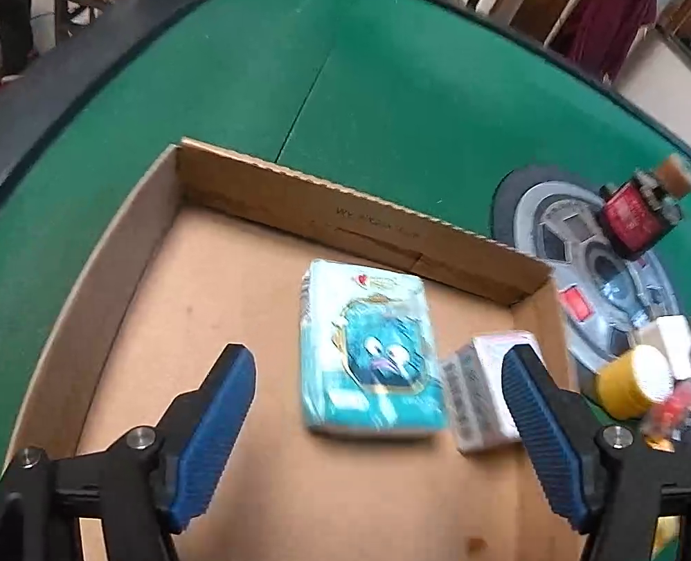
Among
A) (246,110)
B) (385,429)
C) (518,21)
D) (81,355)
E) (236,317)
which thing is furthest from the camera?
(518,21)

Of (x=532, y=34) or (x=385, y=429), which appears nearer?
(x=385, y=429)

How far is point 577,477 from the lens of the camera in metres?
0.07

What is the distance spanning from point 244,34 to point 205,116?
0.12 metres

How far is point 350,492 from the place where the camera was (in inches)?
6.17

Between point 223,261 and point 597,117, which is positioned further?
point 597,117

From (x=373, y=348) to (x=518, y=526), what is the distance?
0.375 ft

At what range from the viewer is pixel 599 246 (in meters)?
0.30

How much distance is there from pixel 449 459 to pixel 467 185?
0.618 feet

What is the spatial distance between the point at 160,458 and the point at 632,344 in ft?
1.00

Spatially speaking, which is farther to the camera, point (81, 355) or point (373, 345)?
point (373, 345)

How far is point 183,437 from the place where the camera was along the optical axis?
0.08 metres

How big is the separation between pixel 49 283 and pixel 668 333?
14.73 inches

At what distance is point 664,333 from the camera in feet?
0.78

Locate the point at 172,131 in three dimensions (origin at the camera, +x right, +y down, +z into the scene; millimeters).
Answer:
(-104, -85, 227)

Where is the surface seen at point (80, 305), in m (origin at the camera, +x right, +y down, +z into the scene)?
(-0.093, 0.011, 0.129)

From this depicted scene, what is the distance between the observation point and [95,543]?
0.12 m

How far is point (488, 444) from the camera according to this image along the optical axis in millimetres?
165

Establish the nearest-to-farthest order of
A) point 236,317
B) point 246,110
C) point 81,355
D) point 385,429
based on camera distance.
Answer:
point 81,355
point 385,429
point 236,317
point 246,110

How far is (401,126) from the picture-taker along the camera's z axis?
0.30 metres

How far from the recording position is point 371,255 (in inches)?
8.57

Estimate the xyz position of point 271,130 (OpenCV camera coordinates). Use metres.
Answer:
(-0.048, -0.093, 0.253)

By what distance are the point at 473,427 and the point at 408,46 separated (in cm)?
36.4
